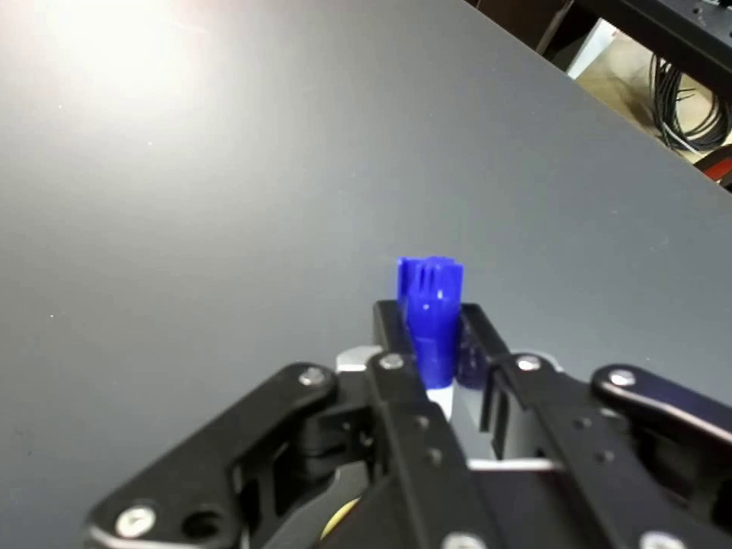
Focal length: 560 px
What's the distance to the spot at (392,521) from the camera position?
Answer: The camera's distance to the spot at (392,521) comes out to 8.4 cm.
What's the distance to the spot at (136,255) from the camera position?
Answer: The camera's distance to the spot at (136,255) comes out to 35.4 cm.
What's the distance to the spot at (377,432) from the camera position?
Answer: The camera's distance to the spot at (377,432) comes out to 10.5 cm.
